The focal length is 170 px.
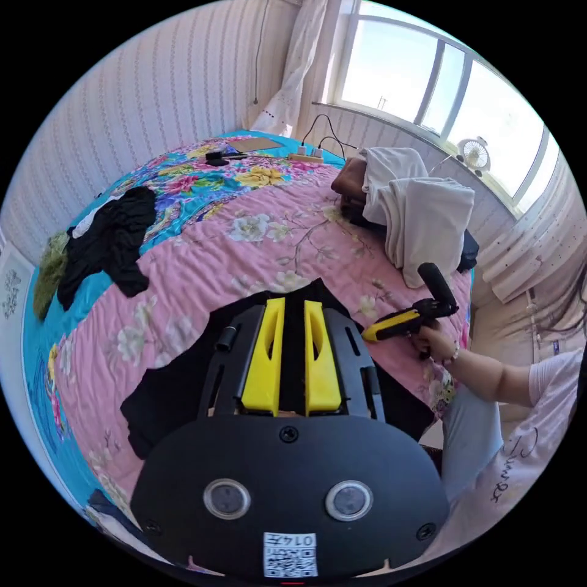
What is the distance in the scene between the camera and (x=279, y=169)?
0.796 meters

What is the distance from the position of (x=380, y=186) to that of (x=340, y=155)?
0.744 metres

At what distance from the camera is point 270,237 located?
1.692 ft

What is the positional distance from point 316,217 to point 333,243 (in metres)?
0.134

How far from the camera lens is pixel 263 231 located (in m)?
0.523

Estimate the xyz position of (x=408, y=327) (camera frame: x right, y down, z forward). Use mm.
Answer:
(258, 63, 345)

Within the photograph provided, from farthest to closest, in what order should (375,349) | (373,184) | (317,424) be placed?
(373,184) → (375,349) → (317,424)

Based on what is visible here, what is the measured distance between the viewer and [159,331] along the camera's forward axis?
35.1 cm

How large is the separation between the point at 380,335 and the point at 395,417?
21.0cm

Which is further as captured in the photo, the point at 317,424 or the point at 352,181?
the point at 352,181

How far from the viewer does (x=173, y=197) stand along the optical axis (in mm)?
612

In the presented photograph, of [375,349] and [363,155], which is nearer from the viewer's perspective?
[375,349]

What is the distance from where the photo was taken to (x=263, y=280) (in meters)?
0.452

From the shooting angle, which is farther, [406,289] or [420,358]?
[406,289]

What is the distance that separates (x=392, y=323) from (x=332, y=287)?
18.8 centimetres

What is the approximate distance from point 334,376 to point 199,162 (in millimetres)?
1323

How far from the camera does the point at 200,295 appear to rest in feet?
1.327

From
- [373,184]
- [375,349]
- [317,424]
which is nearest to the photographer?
[317,424]

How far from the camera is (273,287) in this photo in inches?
17.64

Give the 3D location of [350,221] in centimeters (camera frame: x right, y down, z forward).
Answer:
(21.4, -31.0, 61.7)

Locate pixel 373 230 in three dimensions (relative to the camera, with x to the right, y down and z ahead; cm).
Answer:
(31.0, -27.8, 61.4)

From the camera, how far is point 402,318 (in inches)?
14.31

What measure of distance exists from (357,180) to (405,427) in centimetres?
81.9
